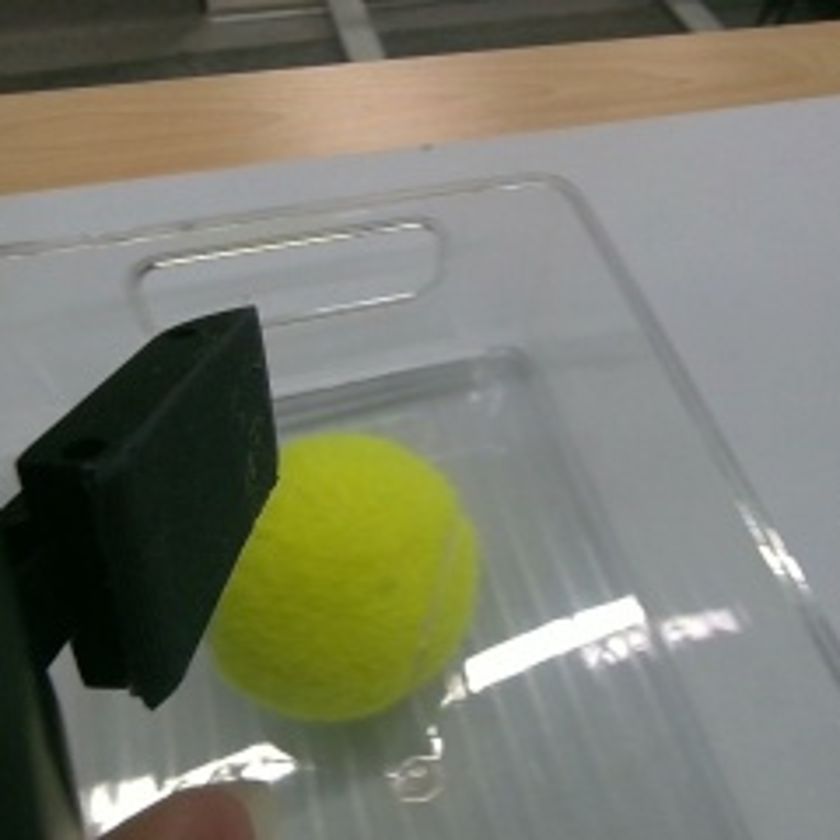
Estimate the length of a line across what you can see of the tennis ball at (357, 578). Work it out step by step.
Real span ≈ 6.4 cm
Edges: (301, 718), (409, 452)
Span in the image = √((409 - 301)² + (718 - 452)²) = 287 px
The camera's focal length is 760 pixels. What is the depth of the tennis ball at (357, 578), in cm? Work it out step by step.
Distance = focal length · real span / span in the image = 760 · 6.4 / 287 = 16.9 cm
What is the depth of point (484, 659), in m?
0.21
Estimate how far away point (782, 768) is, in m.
0.20
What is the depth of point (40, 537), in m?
0.07
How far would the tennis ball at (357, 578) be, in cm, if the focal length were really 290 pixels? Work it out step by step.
Distance = focal length · real span / span in the image = 290 · 6.4 / 287 = 6.5 cm
